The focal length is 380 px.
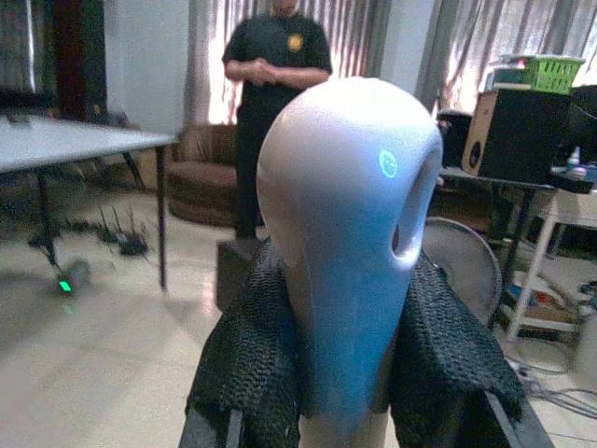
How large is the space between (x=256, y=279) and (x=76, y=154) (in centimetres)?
104.2

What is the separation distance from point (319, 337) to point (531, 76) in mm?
1471

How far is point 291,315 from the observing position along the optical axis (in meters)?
0.065

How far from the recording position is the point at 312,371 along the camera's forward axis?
67 millimetres

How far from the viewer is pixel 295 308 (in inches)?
2.53

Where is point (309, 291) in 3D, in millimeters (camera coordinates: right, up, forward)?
(1, -11, 61)

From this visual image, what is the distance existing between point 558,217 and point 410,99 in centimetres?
151.8

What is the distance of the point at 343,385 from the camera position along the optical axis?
67mm

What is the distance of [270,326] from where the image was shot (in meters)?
0.062

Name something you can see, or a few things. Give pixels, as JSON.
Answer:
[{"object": "person", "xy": [275, 75]}]

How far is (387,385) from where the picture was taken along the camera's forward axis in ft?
0.237

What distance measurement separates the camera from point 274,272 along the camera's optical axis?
0.068m

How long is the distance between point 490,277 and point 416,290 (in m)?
1.309

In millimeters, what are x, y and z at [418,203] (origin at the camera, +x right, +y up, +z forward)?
(19, 3, 63)

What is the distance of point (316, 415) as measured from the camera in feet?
0.239
